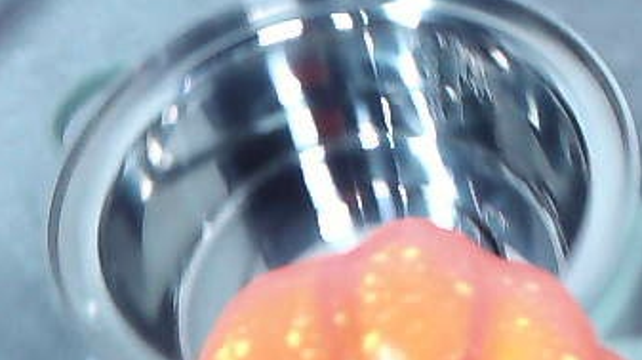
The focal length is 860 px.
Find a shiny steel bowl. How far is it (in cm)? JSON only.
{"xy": [334, 107], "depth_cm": 45.1}
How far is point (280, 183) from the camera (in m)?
0.465
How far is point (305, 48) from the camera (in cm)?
43.0
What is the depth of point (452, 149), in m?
0.445
